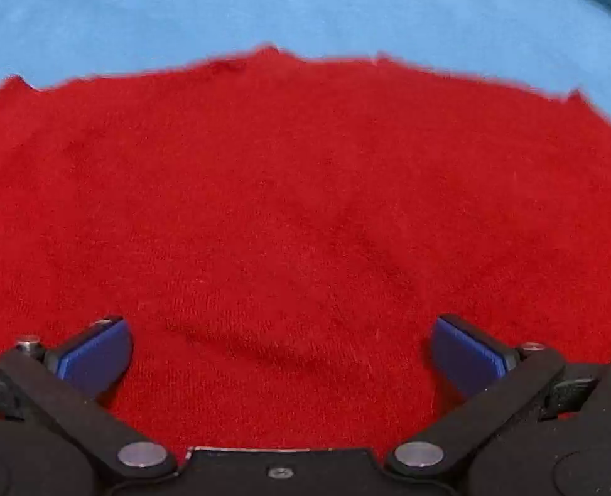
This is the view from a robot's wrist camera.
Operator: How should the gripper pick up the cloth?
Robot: Pinch a raised fold or an edge gently between the finger pads and lift slowly so it doesn't slip or snag.
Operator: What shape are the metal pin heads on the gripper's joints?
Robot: Round, like flat discs
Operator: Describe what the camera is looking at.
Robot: A piece of soft red fabric is spread over a light blue surface and fills most of the view. The two open fingers of a dark gripper with blue pads reach in from the bottom corners. The fabric has a few gentle creases and an uneven far edge.
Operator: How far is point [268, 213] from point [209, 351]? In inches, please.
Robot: It comes to 2.4in.
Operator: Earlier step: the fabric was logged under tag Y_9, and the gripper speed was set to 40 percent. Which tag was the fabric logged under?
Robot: The fabric was logged under tag Y_9.
